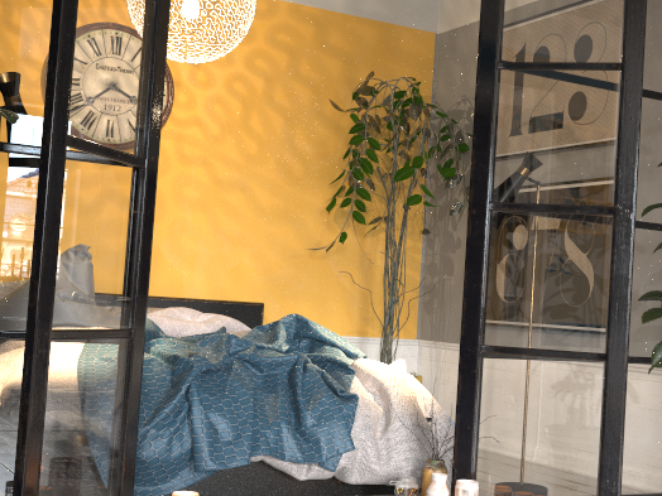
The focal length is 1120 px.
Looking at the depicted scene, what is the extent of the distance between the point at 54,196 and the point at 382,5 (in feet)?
14.4

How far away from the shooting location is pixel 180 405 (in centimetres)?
424

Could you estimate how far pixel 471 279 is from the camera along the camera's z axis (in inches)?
169

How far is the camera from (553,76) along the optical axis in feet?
14.0

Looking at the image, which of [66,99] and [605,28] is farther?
[605,28]

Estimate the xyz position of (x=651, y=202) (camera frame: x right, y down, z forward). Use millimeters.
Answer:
(1382, -197, 4737)

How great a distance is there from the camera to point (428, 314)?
284 inches

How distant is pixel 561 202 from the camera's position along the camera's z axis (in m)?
4.22

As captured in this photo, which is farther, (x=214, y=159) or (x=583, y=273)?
(x=214, y=159)

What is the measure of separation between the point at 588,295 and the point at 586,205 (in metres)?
0.35

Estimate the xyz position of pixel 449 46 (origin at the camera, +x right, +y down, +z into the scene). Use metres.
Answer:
(0.77, -1.32, 7.25)

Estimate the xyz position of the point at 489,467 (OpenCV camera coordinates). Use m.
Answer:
(0.61, 0.84, 4.25)

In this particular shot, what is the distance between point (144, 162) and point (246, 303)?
9.97 feet

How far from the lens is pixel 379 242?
717 cm

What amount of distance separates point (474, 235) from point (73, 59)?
1733mm

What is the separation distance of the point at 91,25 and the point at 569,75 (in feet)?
6.07

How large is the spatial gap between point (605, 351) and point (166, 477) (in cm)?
170

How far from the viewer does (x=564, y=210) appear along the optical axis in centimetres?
421

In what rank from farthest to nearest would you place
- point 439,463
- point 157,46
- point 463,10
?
1. point 463,10
2. point 439,463
3. point 157,46

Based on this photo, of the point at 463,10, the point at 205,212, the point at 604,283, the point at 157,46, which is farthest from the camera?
the point at 463,10

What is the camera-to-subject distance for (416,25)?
7315mm

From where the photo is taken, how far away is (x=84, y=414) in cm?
341

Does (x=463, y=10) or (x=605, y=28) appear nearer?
(x=605, y=28)
